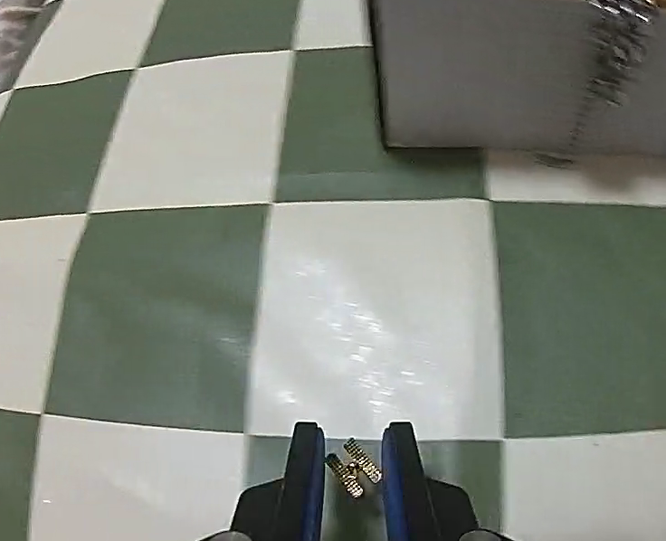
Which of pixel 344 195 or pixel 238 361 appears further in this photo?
pixel 344 195

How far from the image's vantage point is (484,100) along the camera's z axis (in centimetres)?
17.1

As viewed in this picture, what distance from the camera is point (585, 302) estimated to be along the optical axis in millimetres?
165

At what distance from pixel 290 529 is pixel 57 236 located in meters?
0.169

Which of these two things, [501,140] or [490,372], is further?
[501,140]

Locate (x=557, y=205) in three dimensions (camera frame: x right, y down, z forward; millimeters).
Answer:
(78, -23, 181)

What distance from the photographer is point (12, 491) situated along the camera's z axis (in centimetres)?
15.9

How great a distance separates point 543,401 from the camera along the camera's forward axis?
153 millimetres

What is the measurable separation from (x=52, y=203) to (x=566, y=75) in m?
0.199

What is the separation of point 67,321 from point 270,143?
101 millimetres

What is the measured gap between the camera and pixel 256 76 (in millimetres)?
225

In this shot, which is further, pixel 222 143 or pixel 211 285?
pixel 222 143

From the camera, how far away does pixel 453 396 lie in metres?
0.158

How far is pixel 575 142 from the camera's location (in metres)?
0.184

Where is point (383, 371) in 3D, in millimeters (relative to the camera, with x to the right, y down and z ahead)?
(15, 30, 164)

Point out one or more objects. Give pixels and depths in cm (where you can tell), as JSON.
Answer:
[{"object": "white cardboard box", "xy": [617, 105], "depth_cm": 16.1}, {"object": "green-and-cream checked table", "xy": [165, 132], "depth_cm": 21.8}, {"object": "silver chain", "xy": [613, 42]}]

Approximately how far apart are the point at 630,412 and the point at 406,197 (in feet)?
0.337

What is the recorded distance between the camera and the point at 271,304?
7.00 inches
